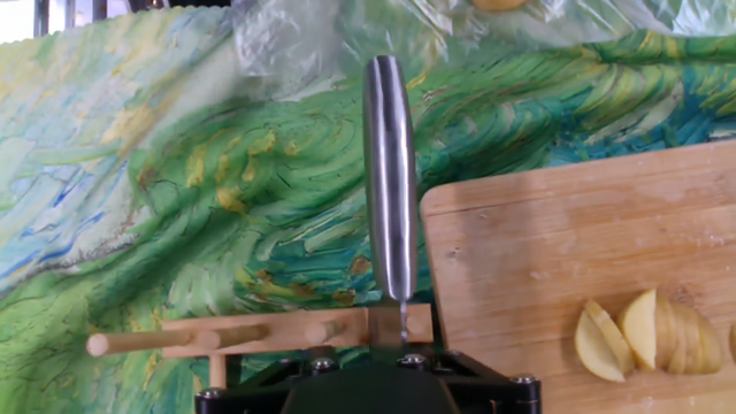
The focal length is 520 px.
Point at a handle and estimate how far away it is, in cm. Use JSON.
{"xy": [386, 116], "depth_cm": 24.8}
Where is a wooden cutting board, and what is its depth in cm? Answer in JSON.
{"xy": [550, 237], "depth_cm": 30.0}
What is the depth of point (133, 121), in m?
0.34
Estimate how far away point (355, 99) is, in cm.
34.0
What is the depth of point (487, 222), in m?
0.31
